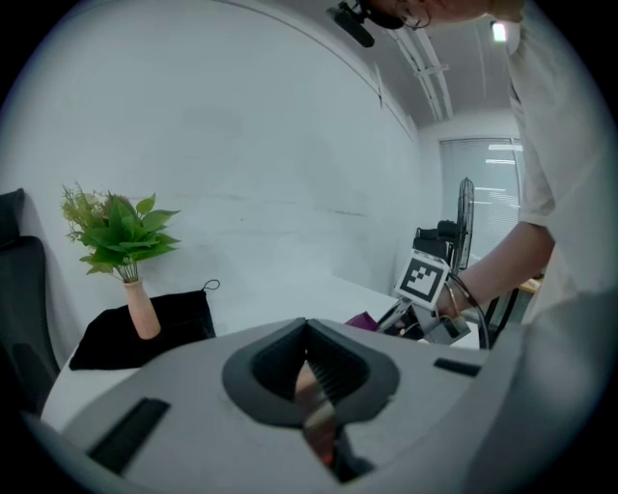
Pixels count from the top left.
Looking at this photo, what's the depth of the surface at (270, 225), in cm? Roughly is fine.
48 cm
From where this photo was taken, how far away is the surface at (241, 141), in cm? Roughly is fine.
37 cm
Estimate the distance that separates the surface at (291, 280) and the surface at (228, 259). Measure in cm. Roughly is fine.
25 cm
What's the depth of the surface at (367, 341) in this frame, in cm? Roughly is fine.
7 cm
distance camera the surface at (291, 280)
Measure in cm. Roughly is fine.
56 cm
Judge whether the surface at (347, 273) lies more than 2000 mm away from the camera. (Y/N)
N
